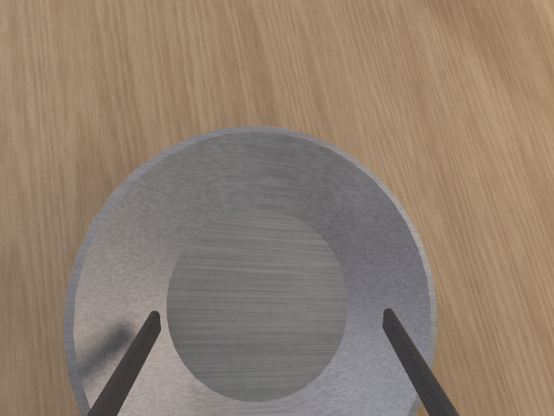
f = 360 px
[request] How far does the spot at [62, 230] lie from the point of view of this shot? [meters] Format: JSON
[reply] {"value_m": 0.147}
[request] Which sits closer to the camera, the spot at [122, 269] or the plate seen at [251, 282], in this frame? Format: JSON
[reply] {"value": "spot at [122, 269]"}
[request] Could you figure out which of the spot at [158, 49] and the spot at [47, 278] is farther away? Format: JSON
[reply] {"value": "spot at [158, 49]"}
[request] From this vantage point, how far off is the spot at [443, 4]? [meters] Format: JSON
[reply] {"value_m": 0.239}
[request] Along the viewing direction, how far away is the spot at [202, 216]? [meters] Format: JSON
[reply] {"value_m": 0.157}
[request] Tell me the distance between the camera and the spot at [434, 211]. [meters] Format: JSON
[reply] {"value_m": 0.198}
